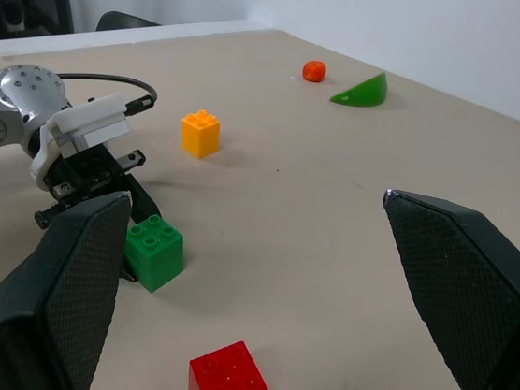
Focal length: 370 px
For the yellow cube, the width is 4 centimetres.
